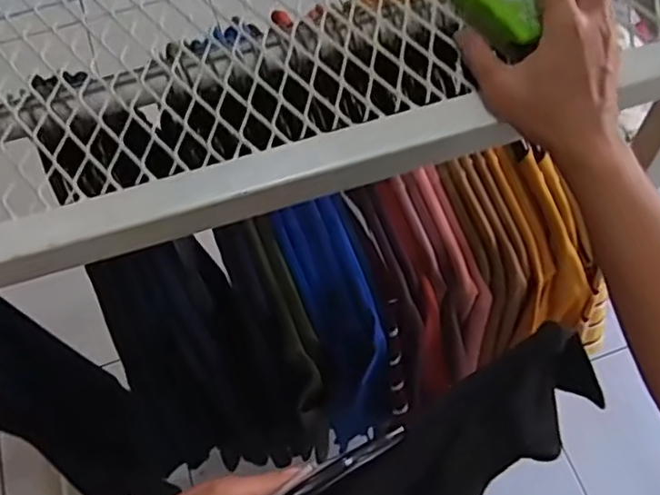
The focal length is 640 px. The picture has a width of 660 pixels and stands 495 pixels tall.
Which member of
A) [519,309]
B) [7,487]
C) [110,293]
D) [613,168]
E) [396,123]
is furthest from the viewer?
[7,487]

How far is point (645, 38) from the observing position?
1.730 ft

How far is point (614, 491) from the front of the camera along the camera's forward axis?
1314 millimetres

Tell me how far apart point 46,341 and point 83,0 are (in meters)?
0.645

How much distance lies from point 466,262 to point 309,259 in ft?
0.555

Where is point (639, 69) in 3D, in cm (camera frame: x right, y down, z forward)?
(26.1, -14.9, 53.0)

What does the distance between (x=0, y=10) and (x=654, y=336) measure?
0.585m

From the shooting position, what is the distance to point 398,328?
69.8 centimetres

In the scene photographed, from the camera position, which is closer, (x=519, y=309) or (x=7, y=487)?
(x=519, y=309)

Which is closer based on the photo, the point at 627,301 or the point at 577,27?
the point at 627,301

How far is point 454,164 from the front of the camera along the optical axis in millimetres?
685

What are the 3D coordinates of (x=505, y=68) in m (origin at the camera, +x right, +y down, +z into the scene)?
(0.128, -0.129, 0.460)

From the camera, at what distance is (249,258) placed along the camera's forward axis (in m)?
0.672

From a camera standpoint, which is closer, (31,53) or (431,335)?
(31,53)

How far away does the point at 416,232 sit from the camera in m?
0.677

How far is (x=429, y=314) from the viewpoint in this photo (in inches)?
27.92

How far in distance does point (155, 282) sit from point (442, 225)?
11.83 inches

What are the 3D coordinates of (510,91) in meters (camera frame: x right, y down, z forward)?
(0.131, -0.112, 0.460)

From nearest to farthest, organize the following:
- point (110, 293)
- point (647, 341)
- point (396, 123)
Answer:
point (647, 341), point (396, 123), point (110, 293)

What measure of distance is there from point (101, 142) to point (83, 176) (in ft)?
0.115

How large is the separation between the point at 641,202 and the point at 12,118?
1.557 ft

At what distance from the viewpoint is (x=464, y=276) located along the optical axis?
2.262 ft

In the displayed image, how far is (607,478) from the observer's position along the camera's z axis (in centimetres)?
132.1
